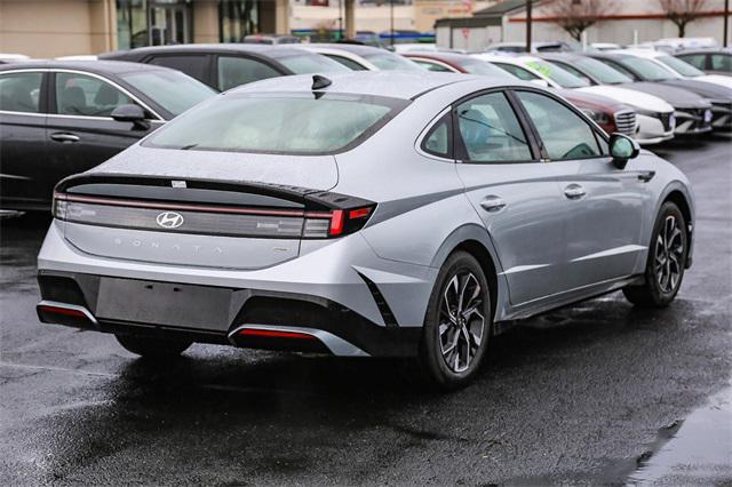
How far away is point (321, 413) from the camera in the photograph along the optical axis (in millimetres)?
5688

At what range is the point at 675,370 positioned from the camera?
6543mm

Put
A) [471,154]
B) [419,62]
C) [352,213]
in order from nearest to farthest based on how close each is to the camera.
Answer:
[352,213]
[471,154]
[419,62]

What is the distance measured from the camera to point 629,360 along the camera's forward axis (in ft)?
22.3

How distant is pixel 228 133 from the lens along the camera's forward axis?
20.4 feet

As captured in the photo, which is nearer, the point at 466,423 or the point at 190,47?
the point at 466,423

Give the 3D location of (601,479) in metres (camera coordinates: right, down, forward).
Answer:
(0.87, 0.88, 4.81)

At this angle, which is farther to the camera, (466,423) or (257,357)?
(257,357)

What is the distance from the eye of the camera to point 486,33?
70000 mm

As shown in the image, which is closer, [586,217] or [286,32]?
[586,217]

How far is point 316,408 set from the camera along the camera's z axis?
227 inches

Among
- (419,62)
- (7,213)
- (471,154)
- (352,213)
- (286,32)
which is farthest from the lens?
(286,32)

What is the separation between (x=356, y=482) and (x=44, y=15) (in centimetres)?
3741

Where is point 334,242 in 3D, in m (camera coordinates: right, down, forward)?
(-0.13, 0.00, 5.38)

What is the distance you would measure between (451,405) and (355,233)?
0.98 metres

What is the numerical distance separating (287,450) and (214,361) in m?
1.60

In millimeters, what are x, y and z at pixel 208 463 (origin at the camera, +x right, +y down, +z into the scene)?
(-603, 844, 4961)

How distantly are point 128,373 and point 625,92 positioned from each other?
1545cm

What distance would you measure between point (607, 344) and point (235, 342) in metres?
2.59

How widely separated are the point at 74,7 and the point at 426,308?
3747 centimetres

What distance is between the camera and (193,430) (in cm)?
541

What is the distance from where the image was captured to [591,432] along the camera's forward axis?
542 centimetres

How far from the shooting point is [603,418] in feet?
18.5
